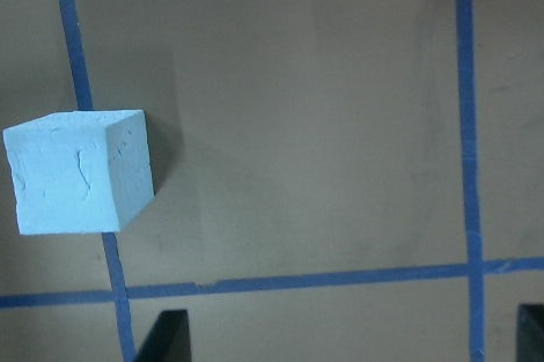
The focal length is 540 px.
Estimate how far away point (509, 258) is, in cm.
35.1
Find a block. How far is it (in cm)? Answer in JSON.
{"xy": [80, 165], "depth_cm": 29.3}
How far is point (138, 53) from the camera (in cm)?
33.7
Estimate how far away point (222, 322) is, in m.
0.373
